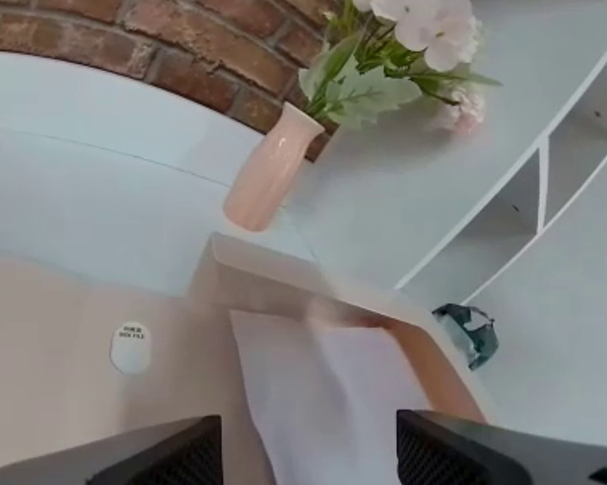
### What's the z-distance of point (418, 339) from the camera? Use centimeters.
approximately 18.5 cm

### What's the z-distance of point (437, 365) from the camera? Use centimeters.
approximately 16.6 cm

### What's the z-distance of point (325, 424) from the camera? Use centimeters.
approximately 12.1 cm

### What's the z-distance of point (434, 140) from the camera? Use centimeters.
approximately 21.8 cm

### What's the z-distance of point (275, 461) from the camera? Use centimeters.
approximately 9.0 cm

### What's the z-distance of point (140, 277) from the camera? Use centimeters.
approximately 14.1 cm

